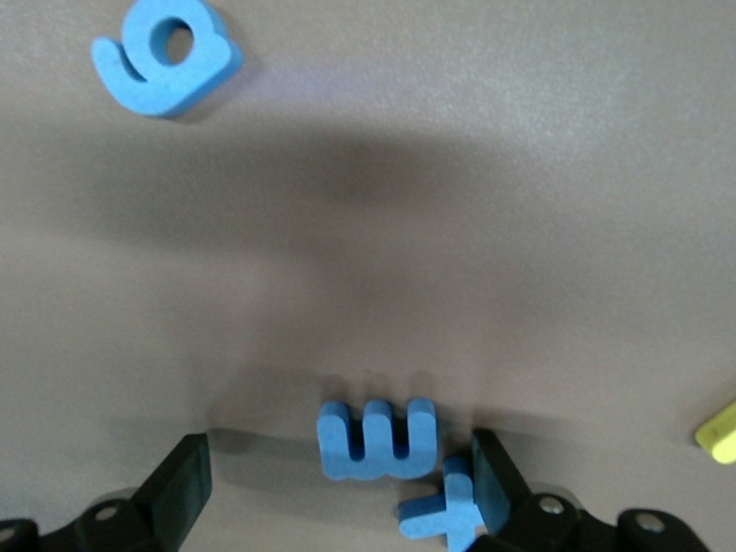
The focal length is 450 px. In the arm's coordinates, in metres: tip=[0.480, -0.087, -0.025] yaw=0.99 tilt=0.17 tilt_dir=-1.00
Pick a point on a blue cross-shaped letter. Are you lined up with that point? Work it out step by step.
Blue cross-shaped letter: at (443, 511)
Where the gripper would land: (341, 439)
Error right in the image ≈ 0.036 m
Error up in the image ≈ -0.009 m
Image right, in the arm's axes = (cos(yaw), sin(yaw)) = (cos(0.99), sin(0.99)) = (0.549, 0.836)
Image up, in the arm's axes = (-sin(yaw), cos(yaw)) = (-0.836, 0.549)
Move = error right * image right + error up * image up = 0.036 * (0.549, 0.836) + (-0.009) * (-0.836, 0.549) = (0.027, 0.025) m
New position = tip + move = (0.480, -0.087) + (0.027, 0.025) = (0.507, -0.062) m
Length of the move = sqrt(0.027^2 + 0.025^2) = 0.037 m
Lined up (within 0.02 m)? 0.037 >= 0.02, so no
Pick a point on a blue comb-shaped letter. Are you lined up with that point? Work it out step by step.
Blue comb-shaped letter: at (378, 439)
Where the gripper would land: (341, 439)
Error right in the image ≈ 0.015 m
Error up in the image ≈ 0.019 m
Image right, in the arm's axes = (cos(yaw), sin(yaw)) = (cos(0.99), sin(0.99)) = (0.549, 0.836)
Image up, in the arm's axes = (-sin(yaw), cos(yaw)) = (-0.836, 0.549)
Move = error right * image right + error up * image up = 0.015 * (0.549, 0.836) + 0.019 * (-0.836, 0.549) = (-0.008, 0.023) m
New position = tip + move = (0.480, -0.087) + (-0.008, 0.023) = (0.472, -0.064) m
Length of the move = sqrt((-0.008)^2 + 0.023^2) = 0.024 m
Lined up (within 0.02 m)? 0.024 >= 0.02, so no
